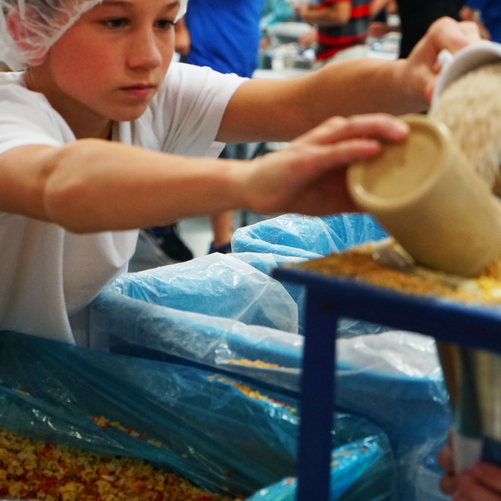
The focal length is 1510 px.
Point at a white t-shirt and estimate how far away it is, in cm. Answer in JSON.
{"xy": [16, 249], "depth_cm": 177.8}
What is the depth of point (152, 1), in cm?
176.1
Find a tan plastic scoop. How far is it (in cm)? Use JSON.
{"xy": [430, 200], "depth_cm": 130.6}
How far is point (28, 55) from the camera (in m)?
1.80
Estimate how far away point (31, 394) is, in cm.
176.6
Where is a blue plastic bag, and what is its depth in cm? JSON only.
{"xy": [307, 235], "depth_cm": 225.4}
